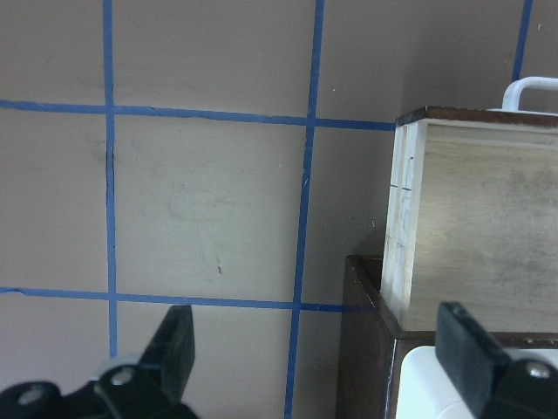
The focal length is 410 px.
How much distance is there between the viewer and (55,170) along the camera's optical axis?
1.617ft

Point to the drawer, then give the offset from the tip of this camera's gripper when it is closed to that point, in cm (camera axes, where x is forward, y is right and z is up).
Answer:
(480,227), offset (23.1, 17.5, 2.1)

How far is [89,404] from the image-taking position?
3.71 inches

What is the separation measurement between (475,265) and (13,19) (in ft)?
1.856

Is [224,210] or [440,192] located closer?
[440,192]

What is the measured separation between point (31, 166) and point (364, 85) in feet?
1.350

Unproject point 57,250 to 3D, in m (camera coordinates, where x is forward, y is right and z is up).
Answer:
(0.512, -0.288, -0.052)

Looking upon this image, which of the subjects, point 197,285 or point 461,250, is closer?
point 461,250

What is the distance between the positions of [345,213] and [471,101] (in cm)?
20.0

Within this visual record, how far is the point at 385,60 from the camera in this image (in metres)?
0.476

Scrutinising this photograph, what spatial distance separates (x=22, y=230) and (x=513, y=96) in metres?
0.560

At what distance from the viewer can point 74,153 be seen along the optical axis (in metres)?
0.489

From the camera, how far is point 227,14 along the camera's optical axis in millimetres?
463

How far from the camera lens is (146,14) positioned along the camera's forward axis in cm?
46.1

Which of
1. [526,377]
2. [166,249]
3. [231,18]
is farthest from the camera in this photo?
[166,249]

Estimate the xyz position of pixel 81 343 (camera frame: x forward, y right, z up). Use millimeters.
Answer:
(538, -270, -178)

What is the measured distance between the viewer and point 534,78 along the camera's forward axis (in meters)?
0.338

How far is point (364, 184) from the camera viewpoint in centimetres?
50.4
